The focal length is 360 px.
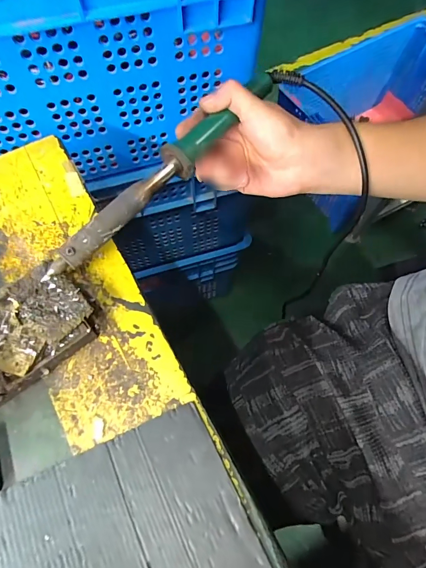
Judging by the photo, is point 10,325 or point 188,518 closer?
point 188,518

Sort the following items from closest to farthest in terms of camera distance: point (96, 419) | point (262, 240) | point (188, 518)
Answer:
point (188, 518)
point (96, 419)
point (262, 240)

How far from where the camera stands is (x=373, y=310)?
1.262 feet

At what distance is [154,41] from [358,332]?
0.36 meters

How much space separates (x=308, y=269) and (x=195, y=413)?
0.91m

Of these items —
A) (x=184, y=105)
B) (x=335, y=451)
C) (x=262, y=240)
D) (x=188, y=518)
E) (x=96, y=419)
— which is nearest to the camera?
(x=188, y=518)

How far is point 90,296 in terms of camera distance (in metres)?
0.29

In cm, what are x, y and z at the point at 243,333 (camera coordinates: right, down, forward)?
(10.0, 16.0, 116.1)

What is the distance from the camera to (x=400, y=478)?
317 millimetres

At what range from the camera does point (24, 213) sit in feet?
1.05

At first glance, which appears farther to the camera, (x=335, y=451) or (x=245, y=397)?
(x=245, y=397)

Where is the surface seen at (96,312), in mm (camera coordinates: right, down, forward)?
(-91, 22, 282)

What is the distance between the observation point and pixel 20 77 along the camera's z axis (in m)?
0.36

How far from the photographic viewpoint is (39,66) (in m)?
0.36

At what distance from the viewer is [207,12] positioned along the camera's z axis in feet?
1.15

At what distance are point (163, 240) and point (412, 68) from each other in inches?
43.05

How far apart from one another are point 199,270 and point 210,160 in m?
0.53

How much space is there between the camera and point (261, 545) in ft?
0.71

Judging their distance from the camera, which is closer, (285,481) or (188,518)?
(188,518)

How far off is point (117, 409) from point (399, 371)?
0.817 feet

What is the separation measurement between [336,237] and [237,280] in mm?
312

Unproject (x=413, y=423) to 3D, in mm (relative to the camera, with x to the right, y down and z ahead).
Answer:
(175, 121, 313)

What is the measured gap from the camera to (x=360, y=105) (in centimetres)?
130.5
